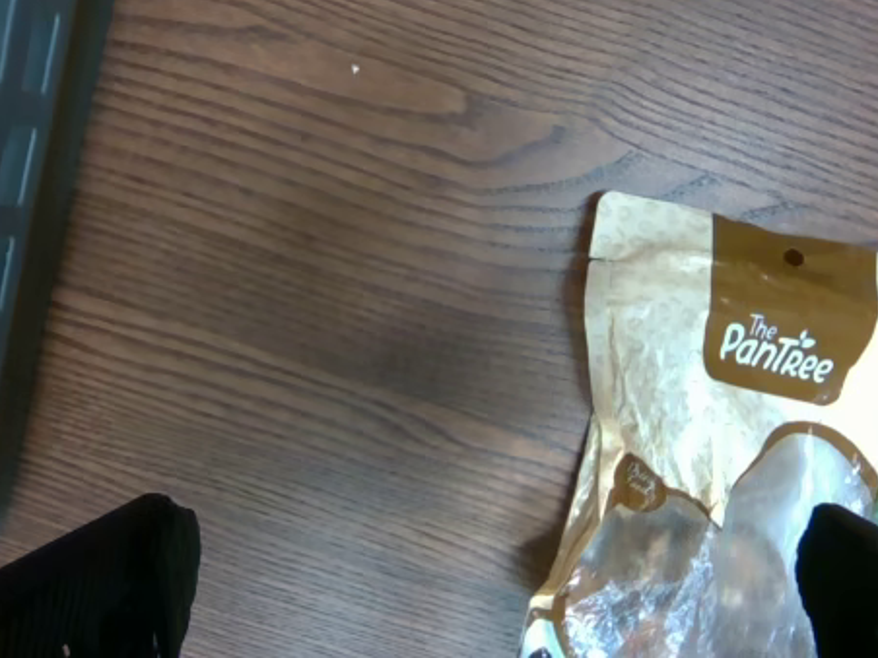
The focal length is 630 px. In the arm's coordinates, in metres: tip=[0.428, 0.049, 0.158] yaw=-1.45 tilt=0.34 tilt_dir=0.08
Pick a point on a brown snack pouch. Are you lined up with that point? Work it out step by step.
Brown snack pouch: at (770, 336)
Where the gripper would land: (483, 346)
Offset right in the picture ≈ 0.103 m
Offset up in the picture ≈ 0.010 m
Picture right, in the arm's axes = (cos(yaw), sin(yaw)) = (cos(-1.45), sin(-1.45)) = (0.121, -0.993)
Picture up, in the arm's axes = (-sin(yaw), cos(yaw)) = (0.993, 0.121)
Move = offset right * picture right + offset up * picture up = 0.103 * (0.121, -0.993) + 0.010 * (0.993, 0.121) = (0.022, -0.101) m
Target = tip + move = (0.428, 0.049) + (0.022, -0.101) = (0.450, -0.052) m
Length of the move = sqrt(0.022^2 + (-0.101)^2) = 0.103 m
Lined up (within 0.02 m)? 0.103 >= 0.02, so no
